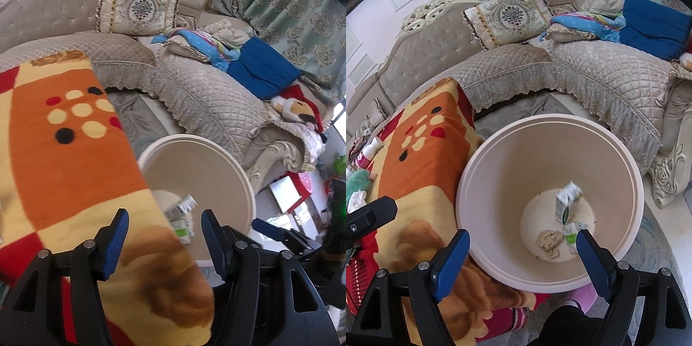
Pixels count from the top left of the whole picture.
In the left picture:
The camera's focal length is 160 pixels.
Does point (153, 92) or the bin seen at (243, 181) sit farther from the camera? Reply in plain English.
When point (153, 92) and the bin seen at (243, 181) are compared by camera distance, the farther is point (153, 92).
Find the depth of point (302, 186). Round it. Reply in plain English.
In this image, the depth of point (302, 186) is roughly 86cm.
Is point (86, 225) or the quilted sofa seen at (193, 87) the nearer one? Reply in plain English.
Between the quilted sofa seen at (193, 87) and point (86, 225), the nearer to the camera turns out to be point (86, 225).
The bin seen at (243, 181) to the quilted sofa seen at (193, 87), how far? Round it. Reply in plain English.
The real-world distance between the bin seen at (243, 181) and the quilted sofa seen at (193, 87) is approximately 62cm.
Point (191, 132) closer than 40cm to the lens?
No.
